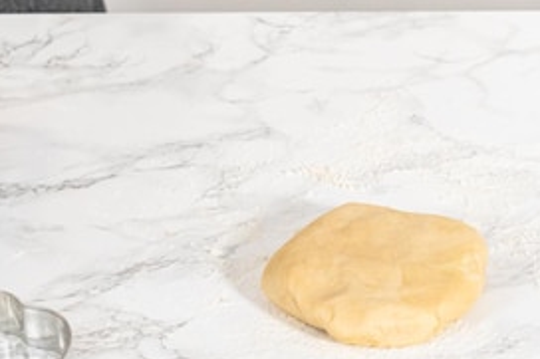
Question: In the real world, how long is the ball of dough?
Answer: Approximately 12 centimeters.

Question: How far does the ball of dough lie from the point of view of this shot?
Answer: The ball of dough sits about 136 centimeters away.

